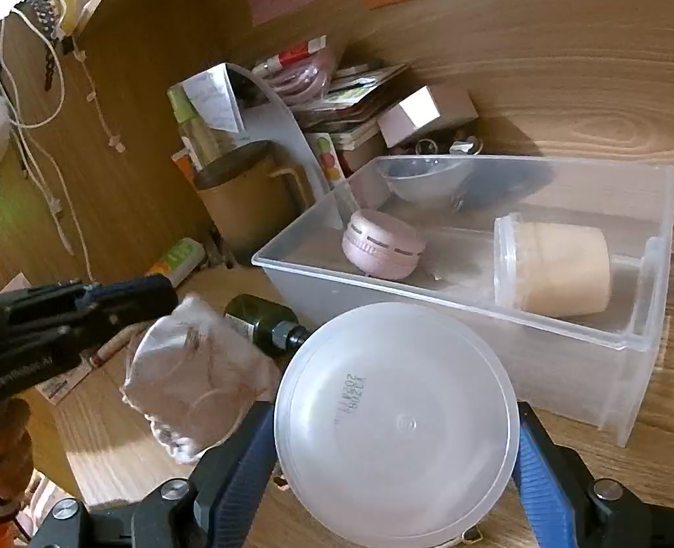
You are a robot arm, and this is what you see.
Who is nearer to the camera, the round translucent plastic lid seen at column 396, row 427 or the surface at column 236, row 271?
the round translucent plastic lid seen at column 396, row 427
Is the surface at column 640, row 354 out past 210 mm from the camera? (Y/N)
N
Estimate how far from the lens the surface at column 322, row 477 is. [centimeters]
9.3 cm
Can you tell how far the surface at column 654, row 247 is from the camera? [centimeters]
21.1 cm
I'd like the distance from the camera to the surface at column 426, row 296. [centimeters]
18.3 cm
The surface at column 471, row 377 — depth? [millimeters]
98 mm
